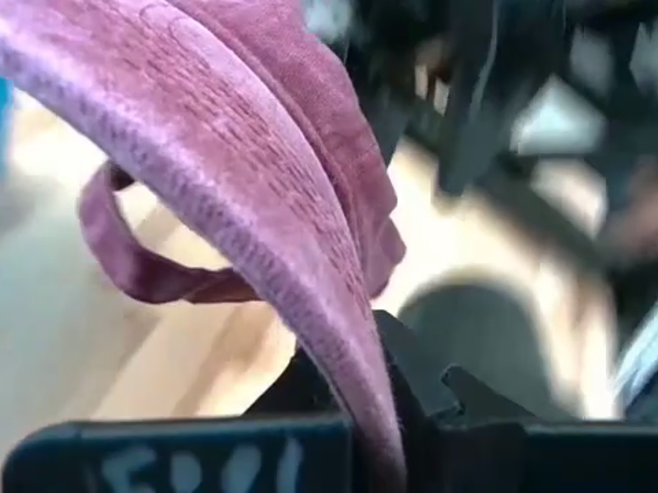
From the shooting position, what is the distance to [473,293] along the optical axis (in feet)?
1.015

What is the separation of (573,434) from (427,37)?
0.208 meters

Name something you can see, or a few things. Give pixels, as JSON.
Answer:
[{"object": "maroon hat", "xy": [365, 359]}]

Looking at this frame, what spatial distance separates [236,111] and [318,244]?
0.084 feet

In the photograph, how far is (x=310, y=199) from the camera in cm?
7.8

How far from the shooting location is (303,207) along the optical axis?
7.4 centimetres

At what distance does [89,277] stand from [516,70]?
23.7cm

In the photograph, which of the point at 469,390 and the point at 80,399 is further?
the point at 80,399

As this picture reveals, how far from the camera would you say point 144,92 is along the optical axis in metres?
0.060

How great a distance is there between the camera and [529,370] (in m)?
0.270

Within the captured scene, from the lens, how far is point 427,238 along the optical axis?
0.392 metres

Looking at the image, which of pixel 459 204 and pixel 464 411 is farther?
pixel 459 204

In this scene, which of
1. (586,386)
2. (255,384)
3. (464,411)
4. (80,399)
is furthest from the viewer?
(586,386)

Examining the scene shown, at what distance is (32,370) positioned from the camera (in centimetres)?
21.0

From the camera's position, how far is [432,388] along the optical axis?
0.220 feet

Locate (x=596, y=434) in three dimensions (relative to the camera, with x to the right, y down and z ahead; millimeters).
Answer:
(22, 15, 36)

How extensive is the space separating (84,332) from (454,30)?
229 millimetres

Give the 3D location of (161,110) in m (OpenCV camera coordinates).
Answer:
(-0.023, -0.019, 0.060)
